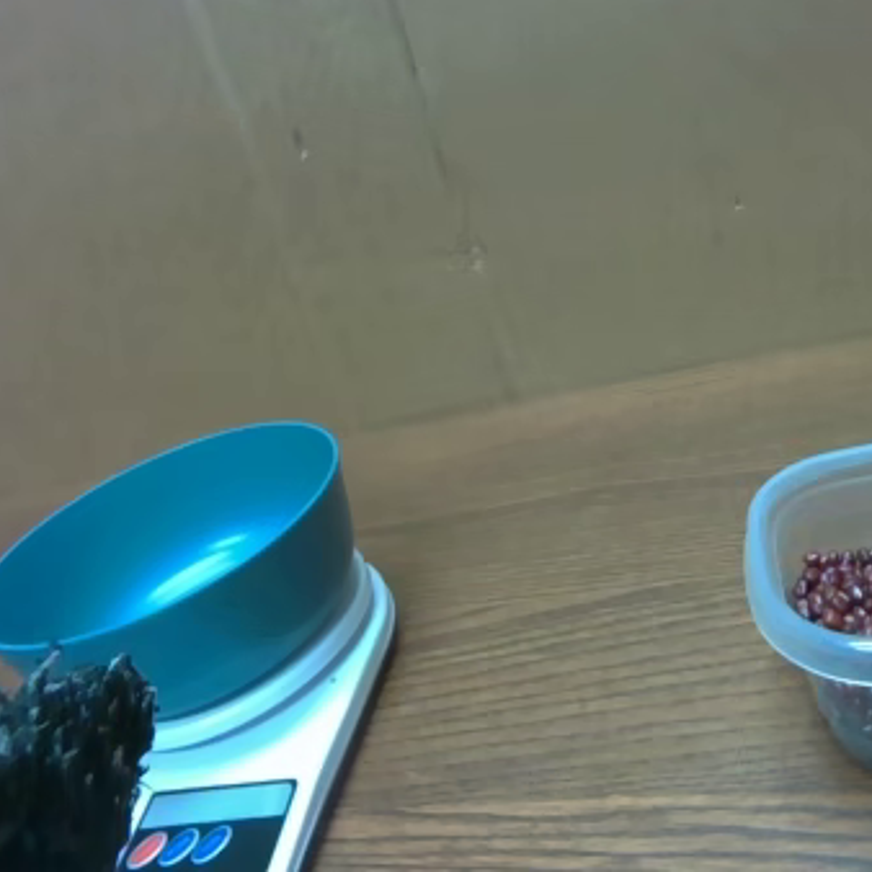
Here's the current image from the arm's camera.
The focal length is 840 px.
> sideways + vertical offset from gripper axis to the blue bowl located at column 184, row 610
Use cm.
14.4 cm left and 13.1 cm down.
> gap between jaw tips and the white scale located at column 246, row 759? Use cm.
30.1 cm.
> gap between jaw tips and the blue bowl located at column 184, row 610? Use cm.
26.6 cm.
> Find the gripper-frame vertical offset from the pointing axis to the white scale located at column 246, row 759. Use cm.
20.4 cm down.
